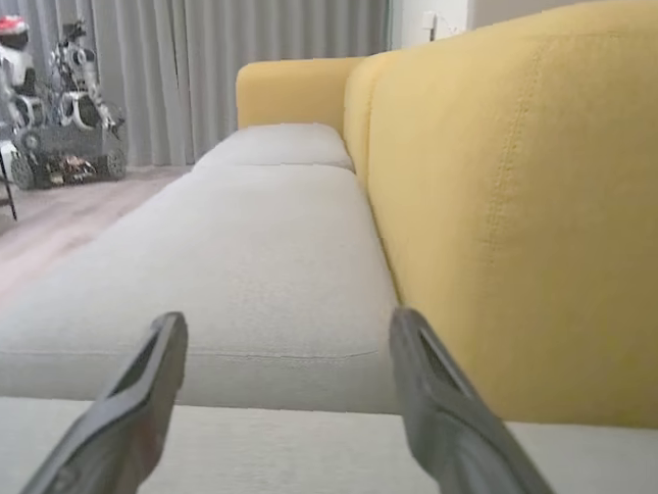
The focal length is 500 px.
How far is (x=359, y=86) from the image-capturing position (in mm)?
1791

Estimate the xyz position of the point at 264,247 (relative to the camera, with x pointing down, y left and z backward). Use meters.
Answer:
(0.002, 0.101, -0.782)

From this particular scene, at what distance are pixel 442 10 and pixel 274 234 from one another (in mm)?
1485

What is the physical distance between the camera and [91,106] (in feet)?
10.204

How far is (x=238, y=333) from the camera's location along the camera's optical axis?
0.569 m

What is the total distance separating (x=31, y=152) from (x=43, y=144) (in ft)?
0.322

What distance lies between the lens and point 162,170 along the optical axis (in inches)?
135.40

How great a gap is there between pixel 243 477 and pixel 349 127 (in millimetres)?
1931

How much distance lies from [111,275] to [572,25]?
599 mm

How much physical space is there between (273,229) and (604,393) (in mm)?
553

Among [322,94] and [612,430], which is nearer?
[612,430]

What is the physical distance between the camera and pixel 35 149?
297.2 centimetres

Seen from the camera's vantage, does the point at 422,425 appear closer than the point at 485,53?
Yes

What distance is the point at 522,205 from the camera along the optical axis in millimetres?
447

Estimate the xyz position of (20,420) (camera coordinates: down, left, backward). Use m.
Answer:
(0.137, 0.245, -0.369)

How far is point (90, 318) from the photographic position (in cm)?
58.7

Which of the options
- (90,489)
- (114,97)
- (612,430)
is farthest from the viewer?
(114,97)

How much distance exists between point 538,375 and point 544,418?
0.052 m

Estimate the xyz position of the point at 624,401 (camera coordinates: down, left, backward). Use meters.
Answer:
(0.149, -0.283, -0.495)

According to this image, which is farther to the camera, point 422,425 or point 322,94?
point 322,94

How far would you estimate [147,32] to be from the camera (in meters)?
3.388

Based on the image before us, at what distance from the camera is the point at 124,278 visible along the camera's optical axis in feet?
2.210

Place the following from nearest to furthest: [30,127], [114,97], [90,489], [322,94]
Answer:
[90,489]
[322,94]
[30,127]
[114,97]
